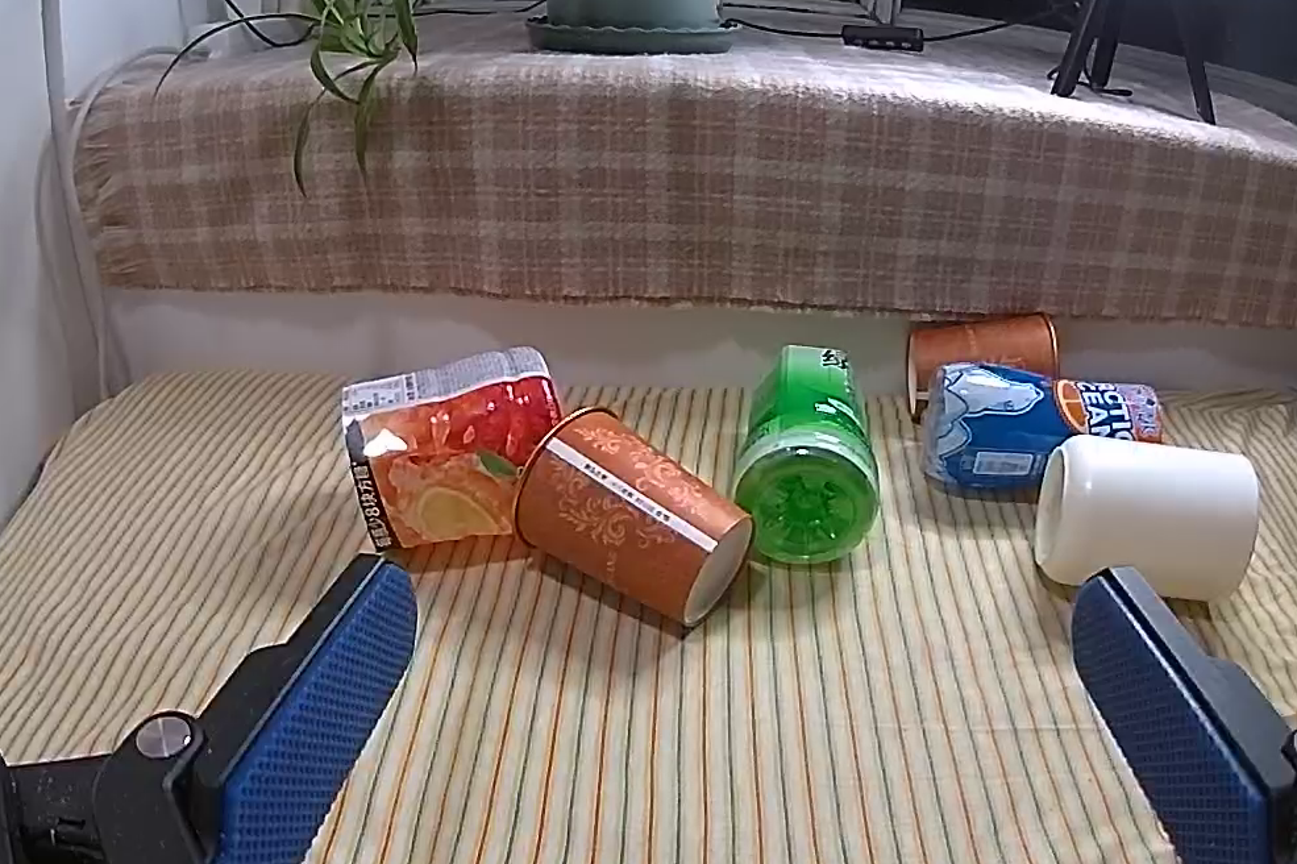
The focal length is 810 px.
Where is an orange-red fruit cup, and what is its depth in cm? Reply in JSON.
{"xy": [605, 503], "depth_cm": 31.2}
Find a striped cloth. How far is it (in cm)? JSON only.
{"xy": [847, 835], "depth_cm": 23.6}
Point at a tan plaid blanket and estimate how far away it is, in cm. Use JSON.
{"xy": [810, 175], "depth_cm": 44.1}
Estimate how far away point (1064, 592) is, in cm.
35.0
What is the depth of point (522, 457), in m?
0.33
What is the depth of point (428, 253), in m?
0.45
